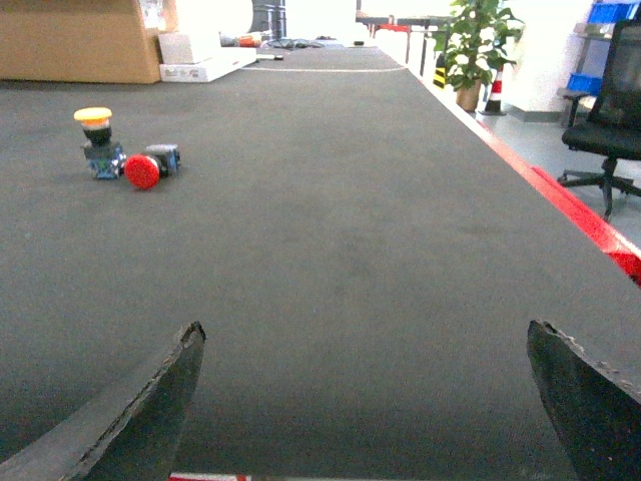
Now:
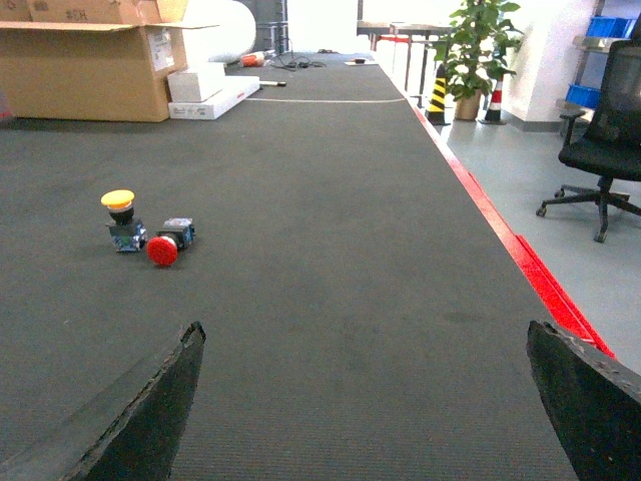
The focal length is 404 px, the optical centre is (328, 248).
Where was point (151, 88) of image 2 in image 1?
[141, 45]
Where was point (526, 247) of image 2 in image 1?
[543, 176]
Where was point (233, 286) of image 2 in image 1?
[221, 205]
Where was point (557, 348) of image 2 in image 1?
on the gripper
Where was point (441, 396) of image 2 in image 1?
[460, 297]
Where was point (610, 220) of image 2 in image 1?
[614, 205]
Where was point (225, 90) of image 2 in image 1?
[220, 58]
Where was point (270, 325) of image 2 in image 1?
[261, 236]
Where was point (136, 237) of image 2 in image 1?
[115, 162]
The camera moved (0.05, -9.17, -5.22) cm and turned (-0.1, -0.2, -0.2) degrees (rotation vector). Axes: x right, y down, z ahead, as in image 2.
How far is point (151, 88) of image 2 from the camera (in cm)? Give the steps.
Same point in image 1: (141, 45)
Lens distortion: small
With the camera's turn undone = (141, 45) rotated by (0.1, 0.2, 0.2) degrees = (143, 44)
Shift in y = 44 - 88 = -44 px
Pixels from centre = 44 - 248 = -204 px
Depth = (focal length × move down - pixels from centre × move ahead) / shift = (404 × (-9.17) - (-204) × (-5.22)) / (-44) = (-3704.68 - 1064.88) / (-44) = -4769.56 / (-44) = 108.4 cm
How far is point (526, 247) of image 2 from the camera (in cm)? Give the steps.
Same point in image 1: (543, 176)
Lens distortion: small
With the camera's turn undone = (543, 176) rotated by (0.1, 0.2, 0.2) degrees = (545, 176)
Shift in y = 176 - 247 = -71 px
Pixels from centre = 176 - 248 = -72 px
Depth = (focal length × move down - pixels from centre × move ahead) / shift = (404 × (-9.17) - (-72) × (-5.22)) / (-71) = (-3704.68 - 375.84) / (-71) = -4080.52 / (-71) = 57.5 cm
